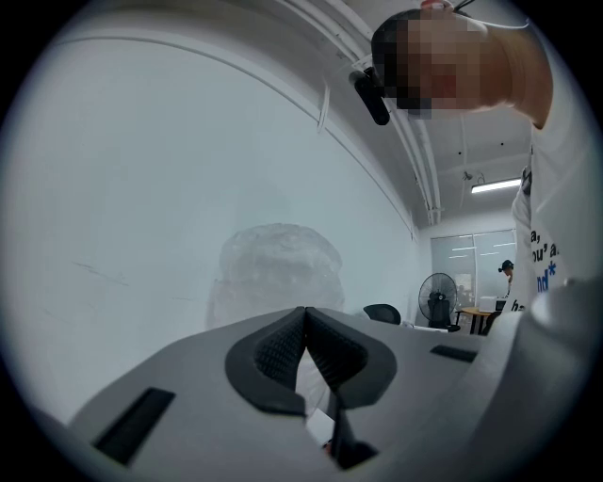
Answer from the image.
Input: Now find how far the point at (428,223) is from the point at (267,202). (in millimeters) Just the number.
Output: 4411
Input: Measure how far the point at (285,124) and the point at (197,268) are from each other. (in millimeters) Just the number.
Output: 674
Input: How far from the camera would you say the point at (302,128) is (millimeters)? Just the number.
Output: 623
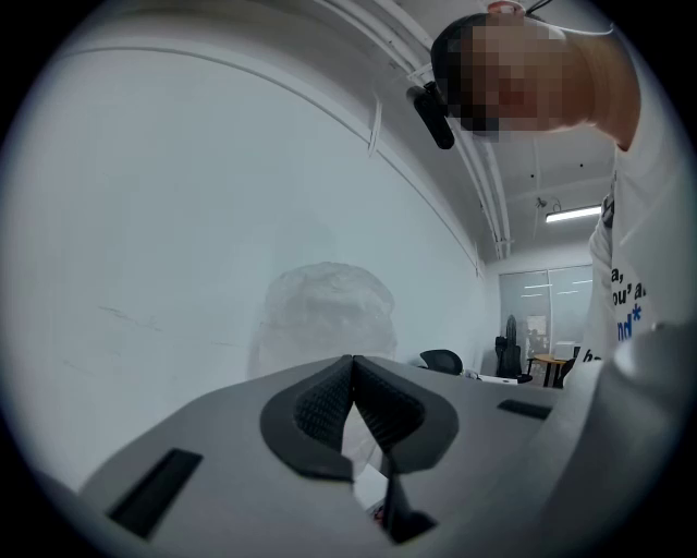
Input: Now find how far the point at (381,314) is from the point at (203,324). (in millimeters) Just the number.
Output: 384
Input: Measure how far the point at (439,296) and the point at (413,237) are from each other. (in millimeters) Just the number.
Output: 503
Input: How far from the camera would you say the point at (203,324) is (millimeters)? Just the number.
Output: 286
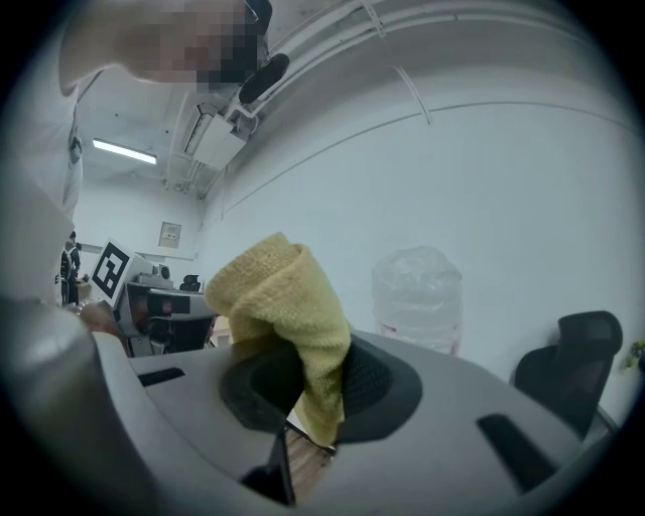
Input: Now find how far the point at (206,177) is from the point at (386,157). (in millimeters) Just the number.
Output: 3180
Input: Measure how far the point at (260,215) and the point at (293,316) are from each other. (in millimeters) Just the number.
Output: 1385
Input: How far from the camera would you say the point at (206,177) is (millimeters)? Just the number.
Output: 2302
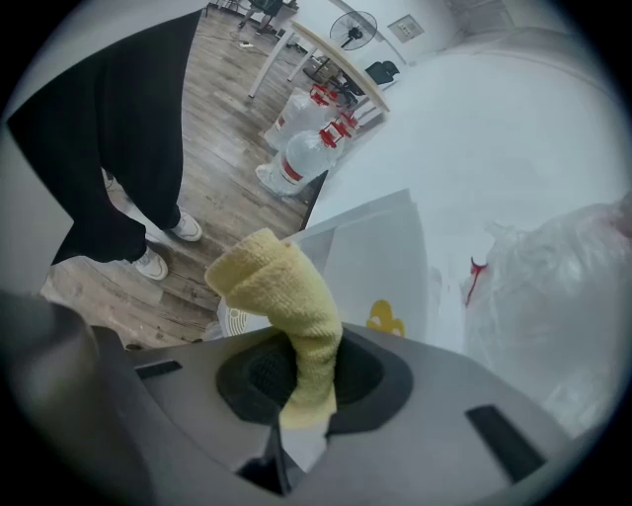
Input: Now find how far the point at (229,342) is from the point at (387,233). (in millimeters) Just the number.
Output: 143
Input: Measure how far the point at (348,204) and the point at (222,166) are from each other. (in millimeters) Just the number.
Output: 765
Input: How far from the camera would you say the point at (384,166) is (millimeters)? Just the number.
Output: 656
